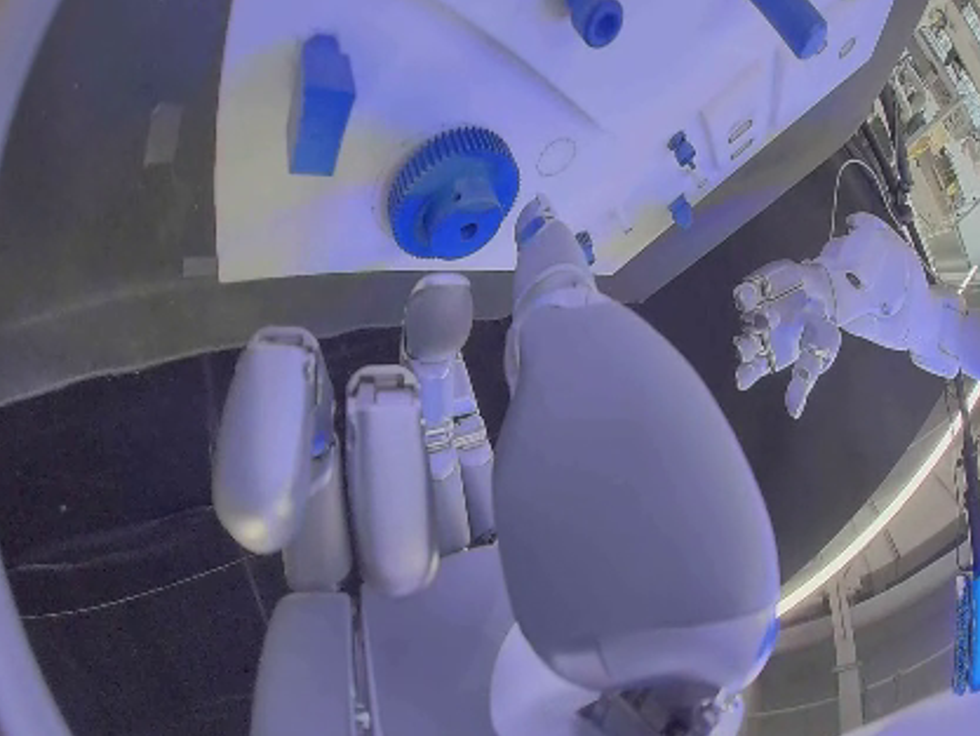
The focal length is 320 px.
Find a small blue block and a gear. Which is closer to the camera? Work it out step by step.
Small blue block: pixel (320, 102), depth: about 5.2 cm
Gear: pixel (452, 191), depth: about 11.5 cm
Depths: 5.2 < 11.5
Closer to the camera: small blue block
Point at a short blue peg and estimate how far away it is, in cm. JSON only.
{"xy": [595, 12], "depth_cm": 6.3}
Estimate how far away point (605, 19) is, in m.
0.067
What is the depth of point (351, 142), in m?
0.090
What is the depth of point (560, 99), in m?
0.119
